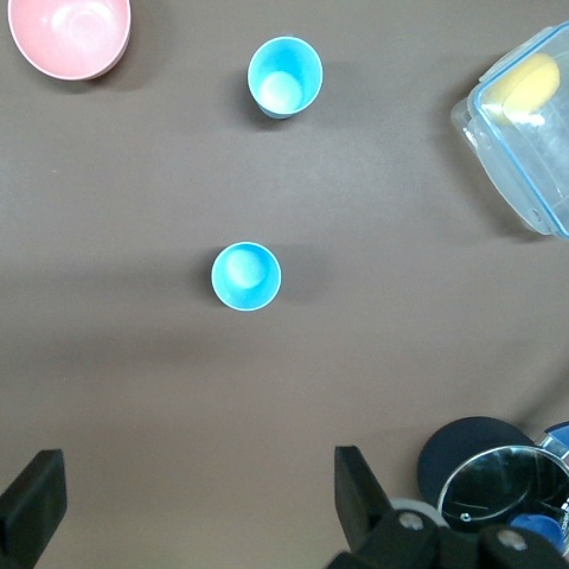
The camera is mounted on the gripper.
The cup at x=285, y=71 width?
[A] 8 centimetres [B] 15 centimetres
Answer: A
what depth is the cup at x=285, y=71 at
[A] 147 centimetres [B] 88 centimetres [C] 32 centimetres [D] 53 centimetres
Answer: D
